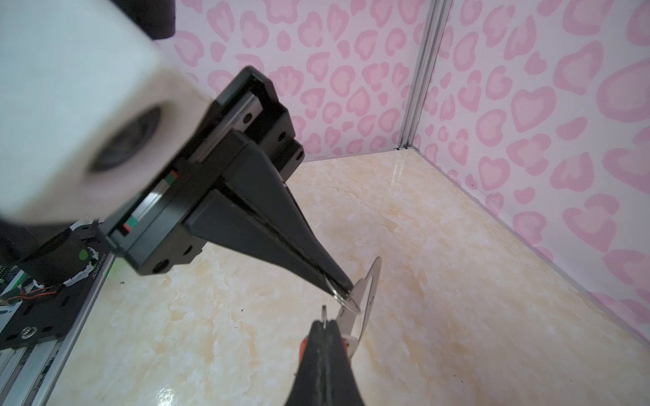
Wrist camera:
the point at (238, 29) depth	20 in
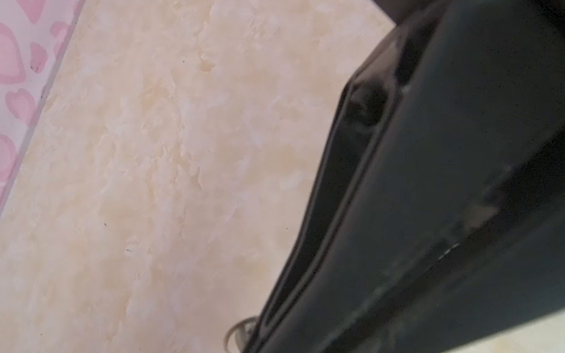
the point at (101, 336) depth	16 in
